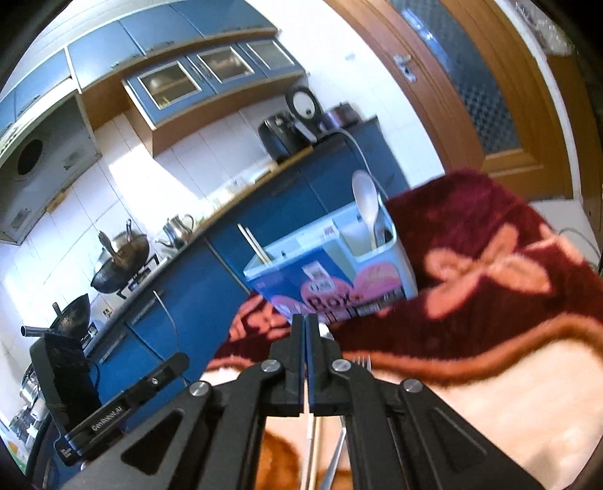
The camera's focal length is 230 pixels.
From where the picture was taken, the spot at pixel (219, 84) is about 871 millimeters away.
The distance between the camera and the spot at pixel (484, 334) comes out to 143 millimeters.
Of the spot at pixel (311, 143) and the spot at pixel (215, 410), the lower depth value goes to the spot at pixel (215, 410).
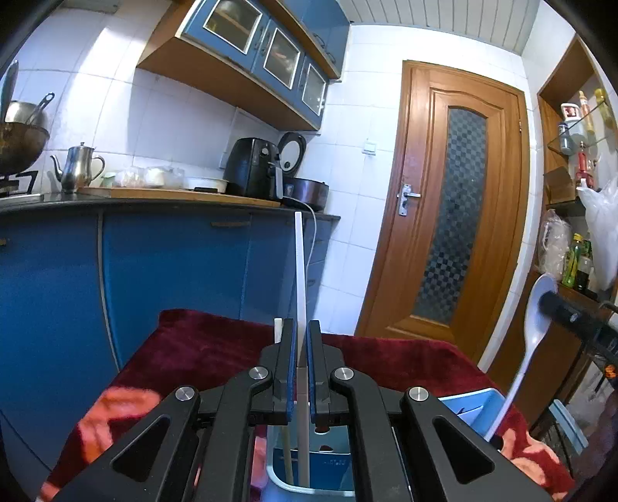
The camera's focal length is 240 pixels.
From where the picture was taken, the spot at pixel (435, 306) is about 1210 millimeters away.
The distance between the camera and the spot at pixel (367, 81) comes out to 1164 millimeters.
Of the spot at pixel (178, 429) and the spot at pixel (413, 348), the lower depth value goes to the spot at pixel (178, 429).
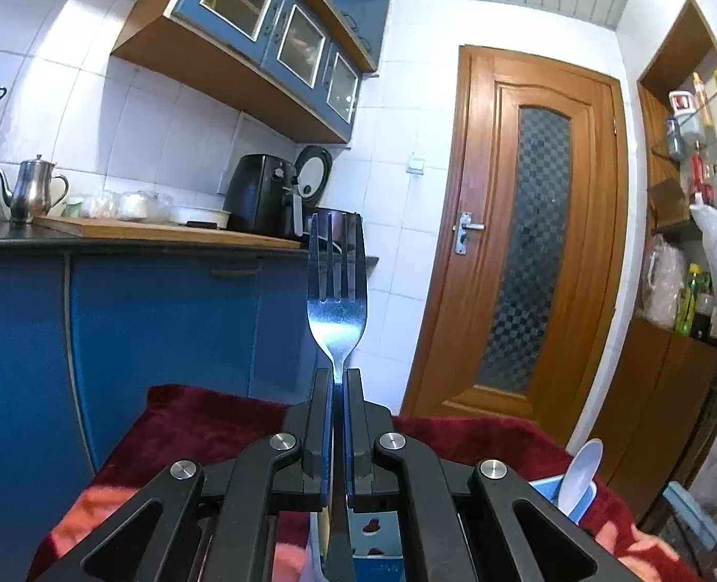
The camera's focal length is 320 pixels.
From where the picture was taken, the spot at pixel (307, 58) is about 965 millimeters away.
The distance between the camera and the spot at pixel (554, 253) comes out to 1174 millimeters.
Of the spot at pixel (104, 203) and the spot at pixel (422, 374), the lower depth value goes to the spot at pixel (104, 203).
